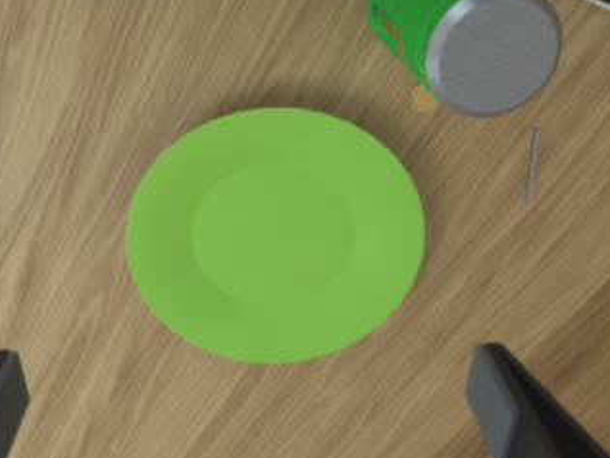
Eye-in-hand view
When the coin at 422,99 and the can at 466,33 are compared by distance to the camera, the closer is the can.
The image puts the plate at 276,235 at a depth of 16.5 inches.
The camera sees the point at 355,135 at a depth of 14.7 inches.
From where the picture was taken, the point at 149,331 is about 18.0 inches away.
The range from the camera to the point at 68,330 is 17.7 inches.
